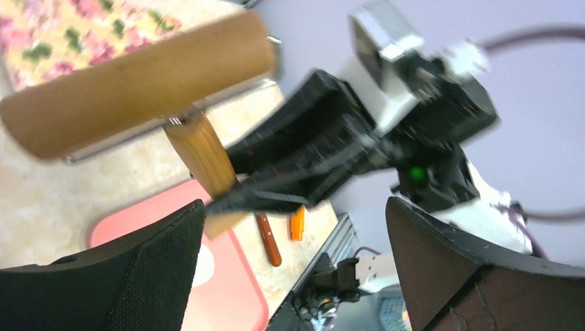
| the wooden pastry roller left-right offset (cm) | 8.4 left |
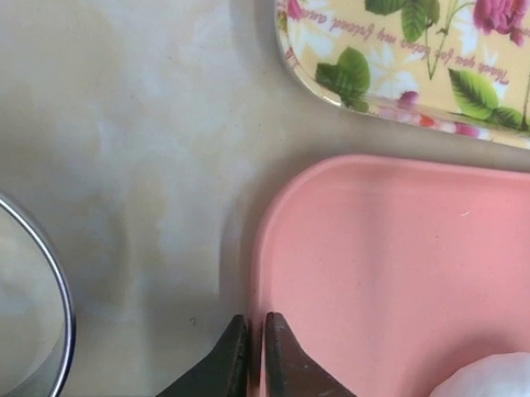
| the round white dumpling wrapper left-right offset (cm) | 9.1 right |
